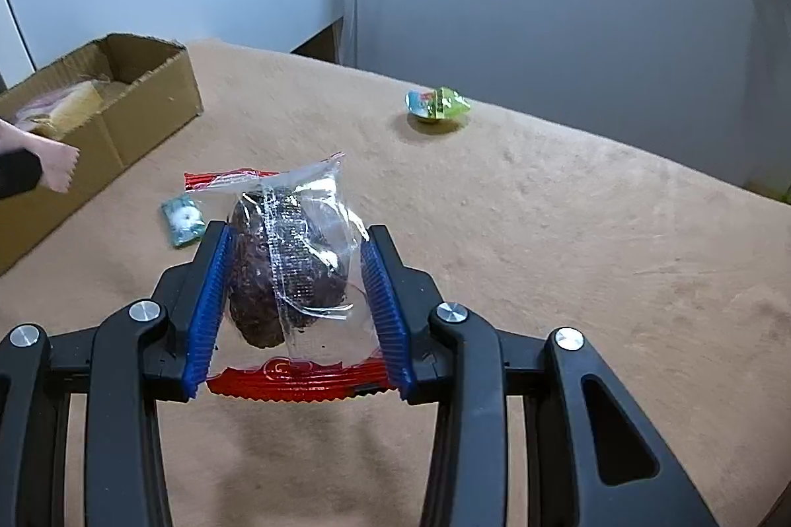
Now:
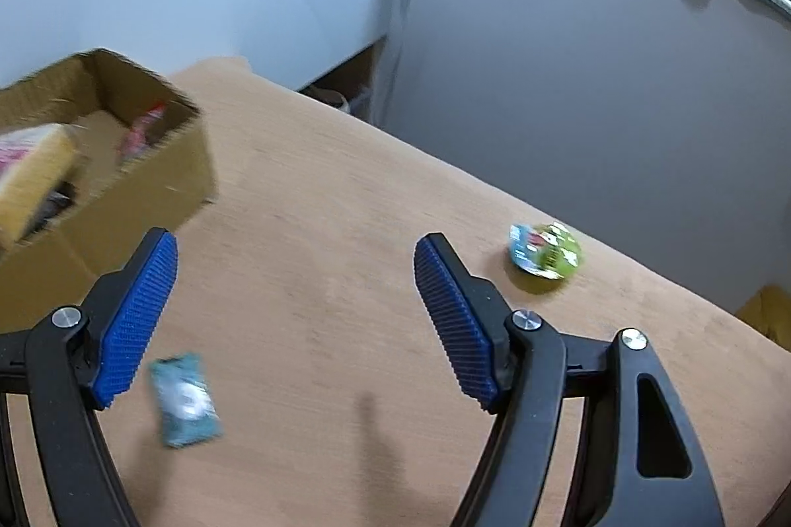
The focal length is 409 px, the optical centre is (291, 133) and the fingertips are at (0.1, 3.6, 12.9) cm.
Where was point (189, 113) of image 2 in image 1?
[178, 50]
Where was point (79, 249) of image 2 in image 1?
[111, 134]
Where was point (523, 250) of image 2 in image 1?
[417, 104]
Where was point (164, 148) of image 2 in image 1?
[162, 68]
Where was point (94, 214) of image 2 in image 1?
[119, 111]
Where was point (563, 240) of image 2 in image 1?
[450, 95]
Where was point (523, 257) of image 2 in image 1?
[417, 107]
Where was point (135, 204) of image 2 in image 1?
[146, 108]
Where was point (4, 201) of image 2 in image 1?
[57, 119]
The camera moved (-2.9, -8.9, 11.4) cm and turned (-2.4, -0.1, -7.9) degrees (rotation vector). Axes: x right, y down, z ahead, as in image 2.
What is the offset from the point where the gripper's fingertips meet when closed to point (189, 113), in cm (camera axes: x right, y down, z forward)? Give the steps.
In image 1: (178, 50)
Lens distortion: small
With the camera's turn undone = (178, 50) rotated by (2.4, 0.1, 7.9) degrees = (191, 17)
Shift in y = 17 - 113 = -96 px
Pixels from centre = 17 - 133 = -116 px
Depth = (focal length × move down - pixels from centre × move ahead) / shift = (409 × (-8.9) - (-116) × 11.4) / (-96) = (-3640.1 - (-1322.4)) / (-96) = -2317.7 / (-96) = 24.1 cm
Right of the camera = (x - centre x) × depth / focal length = (189 - 291) × 24.1 / 409 = -6.0 cm
Down from the camera = (y - centre y) × depth / focal length = (113 - 133) × 24.1 / 409 = -1.2 cm
From the fingertips = (right, down, depth) - fingertips = (-6.0, -1.2, 24.1) - (0.1, 3.6, 12.9) = (-6.1, -4.8, 11.2) cm
Between the fingers? no
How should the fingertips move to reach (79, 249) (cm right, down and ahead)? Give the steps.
In image 1: (111, 134)
Lens distortion: too large to triangulate
Estimated depth ≈ 18.6 cm
Right of the camera ≈ -11.0 cm
Down from the camera ≈ 6.1 cm
From the fingertips = (right, down, depth) - fingertips = (-11.0, 6.1, 18.6) - (0.1, 3.6, 12.9) = (-11.1, 2.5, 5.7) cm
Between the fingers? no
